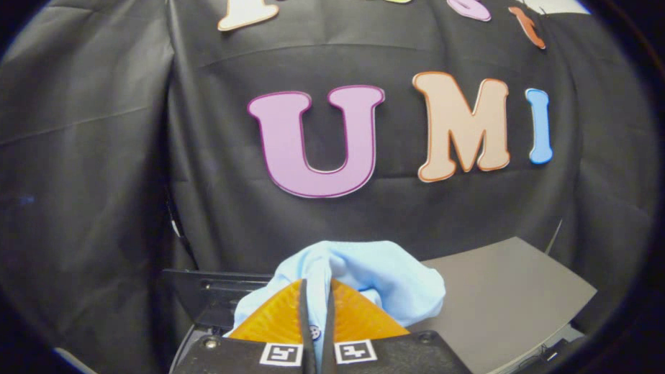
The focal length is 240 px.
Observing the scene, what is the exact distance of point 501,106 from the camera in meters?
0.50

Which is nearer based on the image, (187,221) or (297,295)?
(297,295)

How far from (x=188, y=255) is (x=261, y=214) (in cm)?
27.0

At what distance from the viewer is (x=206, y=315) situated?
420mm

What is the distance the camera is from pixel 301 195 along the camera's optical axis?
56.7cm

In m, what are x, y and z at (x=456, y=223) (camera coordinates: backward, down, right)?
(-0.604, 0.119, 0.357)

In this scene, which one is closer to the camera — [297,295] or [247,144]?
[297,295]

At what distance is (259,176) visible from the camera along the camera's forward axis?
0.55 metres

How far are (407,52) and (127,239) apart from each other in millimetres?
796

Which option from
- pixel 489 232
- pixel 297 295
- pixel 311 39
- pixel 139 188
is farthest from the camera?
pixel 489 232

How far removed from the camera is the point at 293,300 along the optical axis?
106 millimetres

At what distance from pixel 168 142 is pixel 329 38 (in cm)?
48.8

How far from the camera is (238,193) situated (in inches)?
22.08

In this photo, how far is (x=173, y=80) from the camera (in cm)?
44.7

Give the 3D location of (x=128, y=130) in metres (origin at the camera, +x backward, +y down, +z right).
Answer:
(-0.348, -0.139, -0.433)

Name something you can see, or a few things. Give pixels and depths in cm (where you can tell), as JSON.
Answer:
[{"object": "grey flat tabletop", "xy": [500, 305]}, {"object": "light blue garment", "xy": [382, 276]}, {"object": "dark raised panel", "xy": [206, 295], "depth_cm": 39.2}, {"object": "black booth cloth", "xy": [91, 189]}]

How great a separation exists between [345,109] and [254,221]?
390mm

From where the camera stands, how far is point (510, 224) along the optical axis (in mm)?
622
